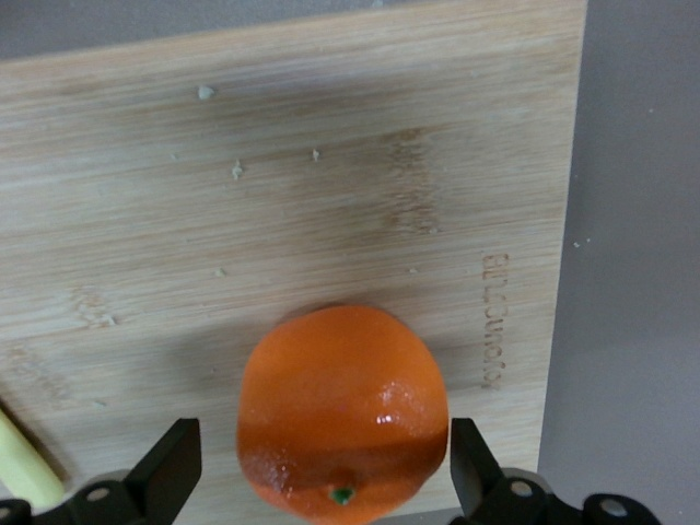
right or left: gripper position relative to the board at (373, 158) in the photo?
left

so is the orange at (341, 432) more than 0.03 m from the fingertips in a straight line or what? Write 1 for yes and 0 for no.
1

For reaching the orange at (341, 432), does the board at (373, 158) go up or down in the picture?
down

